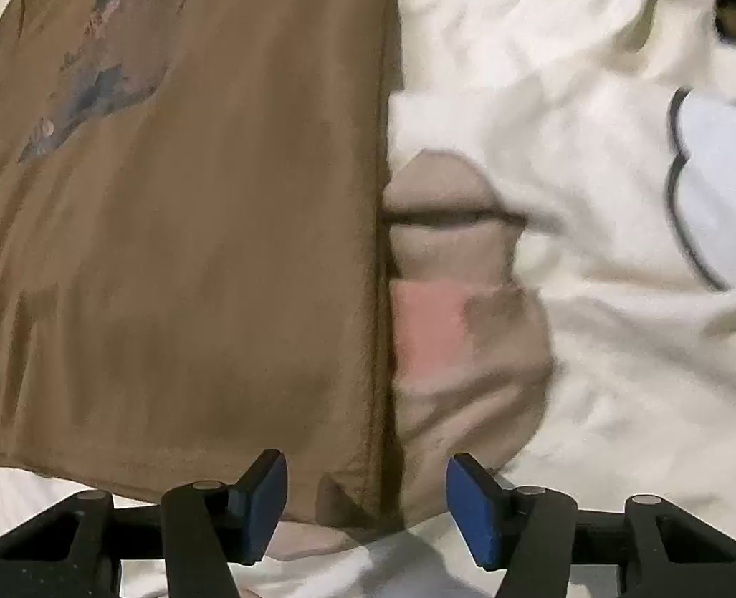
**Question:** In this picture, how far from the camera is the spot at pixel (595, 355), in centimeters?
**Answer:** 16.8

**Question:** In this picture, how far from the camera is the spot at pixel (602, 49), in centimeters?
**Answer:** 18.4

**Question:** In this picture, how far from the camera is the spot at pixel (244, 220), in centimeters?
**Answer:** 25.3

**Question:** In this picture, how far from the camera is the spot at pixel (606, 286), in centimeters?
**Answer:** 17.0

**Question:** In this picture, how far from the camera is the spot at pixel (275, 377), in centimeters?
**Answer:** 22.2

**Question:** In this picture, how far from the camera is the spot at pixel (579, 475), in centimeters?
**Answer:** 16.2

